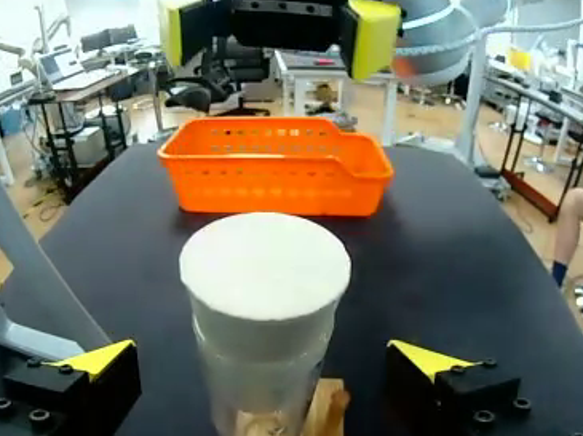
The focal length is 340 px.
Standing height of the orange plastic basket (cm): 9.1
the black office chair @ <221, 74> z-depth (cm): 228.2
